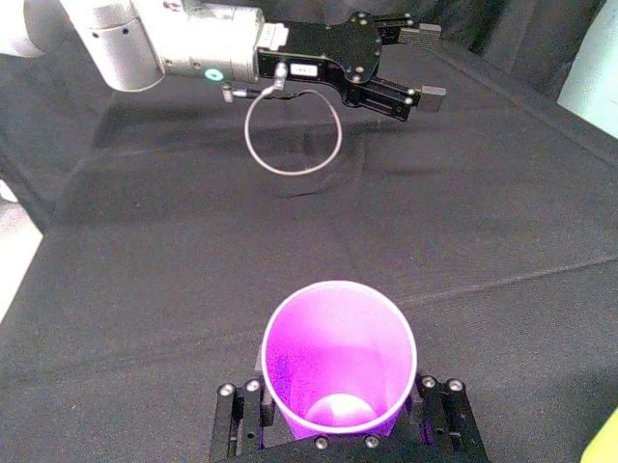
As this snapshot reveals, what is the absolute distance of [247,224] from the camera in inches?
12.99

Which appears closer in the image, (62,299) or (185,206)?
(62,299)

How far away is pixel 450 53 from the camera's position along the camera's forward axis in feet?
2.167

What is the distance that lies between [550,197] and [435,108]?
15.3 centimetres

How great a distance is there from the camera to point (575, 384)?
0.220 meters

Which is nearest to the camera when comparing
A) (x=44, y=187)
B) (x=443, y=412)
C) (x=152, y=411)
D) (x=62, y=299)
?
(x=443, y=412)

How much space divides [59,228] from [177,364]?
19.1 cm

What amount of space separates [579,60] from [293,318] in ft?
2.948

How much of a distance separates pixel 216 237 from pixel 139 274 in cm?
6.6

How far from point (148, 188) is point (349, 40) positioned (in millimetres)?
231

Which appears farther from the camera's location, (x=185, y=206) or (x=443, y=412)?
(x=185, y=206)

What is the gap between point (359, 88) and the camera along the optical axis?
0.941 feet

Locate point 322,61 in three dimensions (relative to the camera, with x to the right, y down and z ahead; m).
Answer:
(0.007, -0.137, 0.293)

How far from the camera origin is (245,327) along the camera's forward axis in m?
0.253

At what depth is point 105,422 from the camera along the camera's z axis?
0.682 ft

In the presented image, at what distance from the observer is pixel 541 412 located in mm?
208

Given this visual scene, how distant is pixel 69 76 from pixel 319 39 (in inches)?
26.54

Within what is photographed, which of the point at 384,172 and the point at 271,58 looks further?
the point at 384,172

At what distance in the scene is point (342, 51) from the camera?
295 mm

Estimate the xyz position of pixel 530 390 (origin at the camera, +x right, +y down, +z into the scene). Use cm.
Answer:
(12.6, 8.8, 21.7)

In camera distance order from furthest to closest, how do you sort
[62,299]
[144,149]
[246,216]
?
[144,149] > [246,216] > [62,299]

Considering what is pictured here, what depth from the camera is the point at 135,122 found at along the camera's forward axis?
0.479 meters

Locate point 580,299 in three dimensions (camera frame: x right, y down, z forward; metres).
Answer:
(0.188, 0.044, 0.265)
